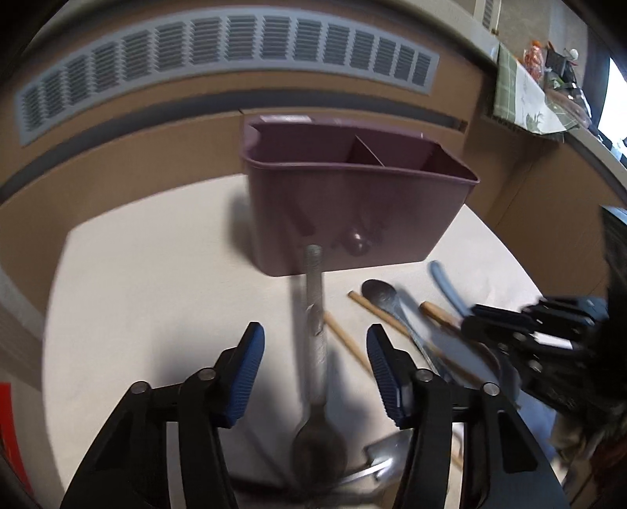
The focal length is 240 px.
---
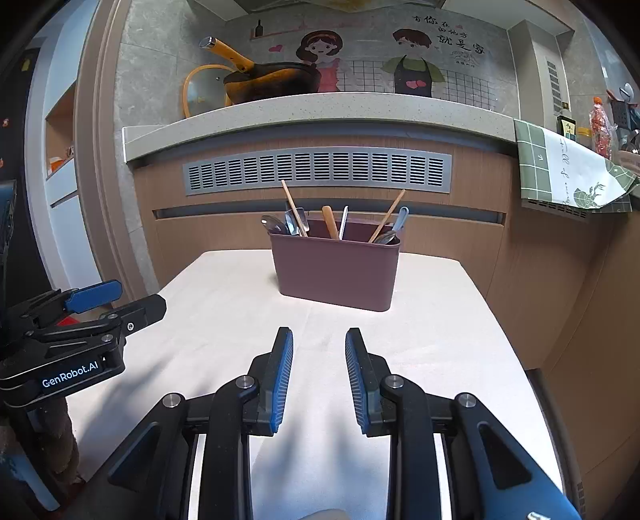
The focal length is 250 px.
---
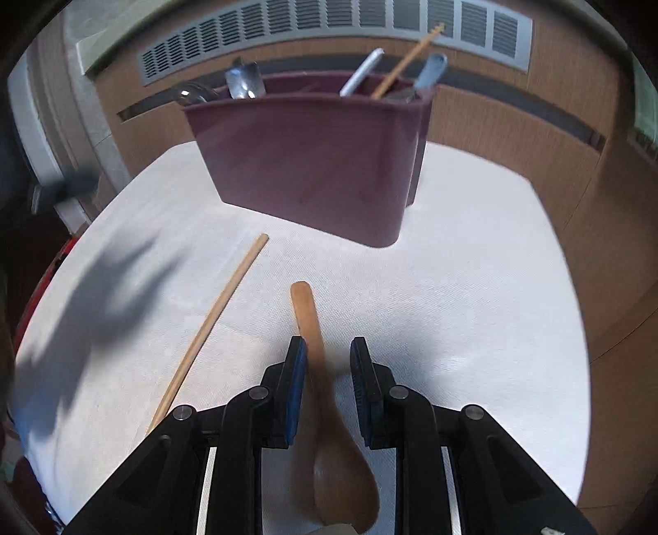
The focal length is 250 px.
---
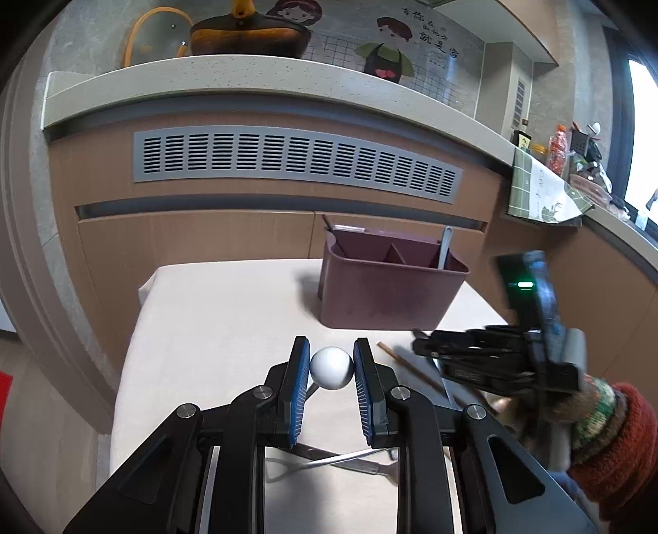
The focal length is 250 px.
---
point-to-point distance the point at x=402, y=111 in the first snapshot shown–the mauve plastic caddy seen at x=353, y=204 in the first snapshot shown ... 28.3 centimetres.
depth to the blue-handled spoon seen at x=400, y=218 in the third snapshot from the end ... 34.0 centimetres.
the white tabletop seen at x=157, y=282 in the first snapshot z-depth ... 17.5 centimetres.
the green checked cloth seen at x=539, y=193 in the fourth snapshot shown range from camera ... 48.2 centimetres.
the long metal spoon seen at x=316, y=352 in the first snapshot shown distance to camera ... 13.8 centimetres.
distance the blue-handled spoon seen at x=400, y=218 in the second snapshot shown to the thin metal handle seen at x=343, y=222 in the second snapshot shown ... 8.5 centimetres.
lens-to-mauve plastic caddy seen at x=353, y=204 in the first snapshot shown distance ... 15.1 centimetres.
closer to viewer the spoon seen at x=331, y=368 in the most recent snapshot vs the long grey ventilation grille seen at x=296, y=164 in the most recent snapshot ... The spoon.
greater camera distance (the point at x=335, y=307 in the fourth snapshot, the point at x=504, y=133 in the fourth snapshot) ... The point at x=504, y=133 in the fourth snapshot.
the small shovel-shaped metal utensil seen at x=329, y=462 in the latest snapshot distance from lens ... 17.2 centimetres.
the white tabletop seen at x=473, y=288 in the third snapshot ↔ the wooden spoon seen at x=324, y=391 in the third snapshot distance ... 11.6 centimetres.
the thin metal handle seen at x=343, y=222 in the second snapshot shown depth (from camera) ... 36.7 centimetres.
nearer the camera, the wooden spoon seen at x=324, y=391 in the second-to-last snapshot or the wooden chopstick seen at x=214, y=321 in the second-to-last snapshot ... The wooden spoon.
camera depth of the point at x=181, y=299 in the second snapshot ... 38.2 centimetres.
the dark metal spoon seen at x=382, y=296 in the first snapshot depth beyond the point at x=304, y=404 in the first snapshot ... 6.0 centimetres.
